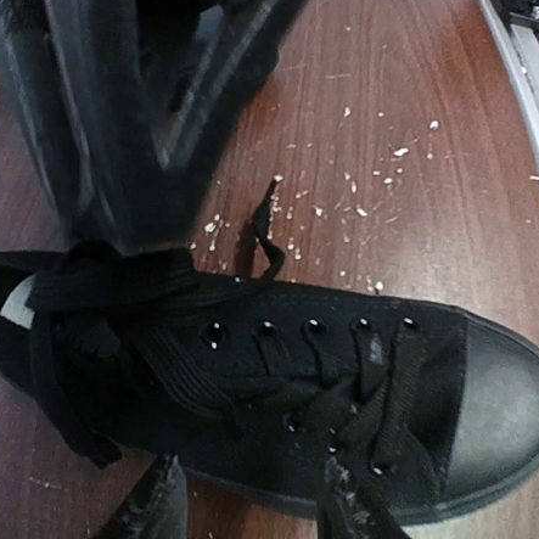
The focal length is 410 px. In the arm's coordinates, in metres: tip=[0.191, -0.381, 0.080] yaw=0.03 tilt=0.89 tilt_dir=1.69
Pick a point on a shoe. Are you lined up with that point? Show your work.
Shoe: at (253, 380)
Spot straight below the gripper: (263, 466)
Gap right in the image ≈ -0.001 m
Gap up in the image ≈ 0.026 m
Image right, in the arm's axes = (cos(yaw), sin(yaw)) = (cos(0.03), sin(0.03)) = (1.000, 0.030)
Image up, in the arm's axes = (-sin(yaw), cos(yaw)) = (-0.030, 1.000)
Move = gap right × image right + gap up × image up = -0.001 × (1.000, 0.030) + 0.026 × (-0.030, 1.000) = (-0.002, 0.026) m
Target = tip + move = (0.191, -0.381) + (-0.002, 0.026) = (0.189, -0.355) m
Distance to move = √((-0.002)² + 0.026²) = 0.026 m
Lined up (within 0.02 m)? 0.026 ≥ 0.02, so no
